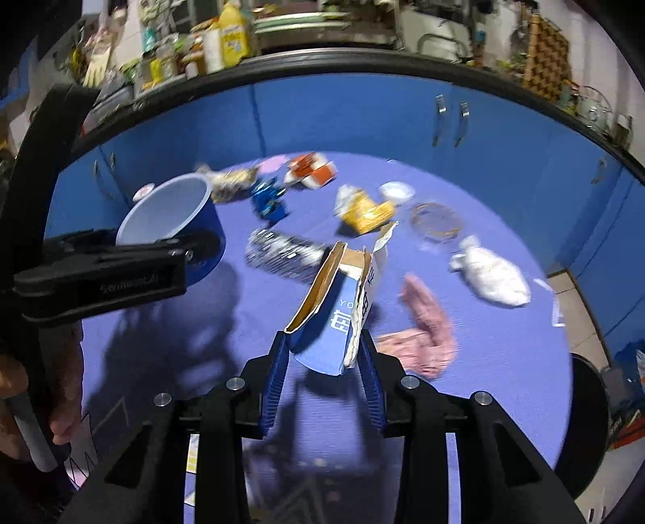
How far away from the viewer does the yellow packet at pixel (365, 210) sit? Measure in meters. approx. 0.243 meters
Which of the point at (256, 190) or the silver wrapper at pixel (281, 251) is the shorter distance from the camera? the silver wrapper at pixel (281, 251)
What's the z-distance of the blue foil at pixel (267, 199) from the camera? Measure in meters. approx. 0.252 meters
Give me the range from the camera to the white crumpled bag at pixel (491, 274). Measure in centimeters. approx. 18.0 centimeters
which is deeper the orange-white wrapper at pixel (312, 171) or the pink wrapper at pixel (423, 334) the orange-white wrapper
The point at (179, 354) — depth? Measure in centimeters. approx. 17.0 centimeters
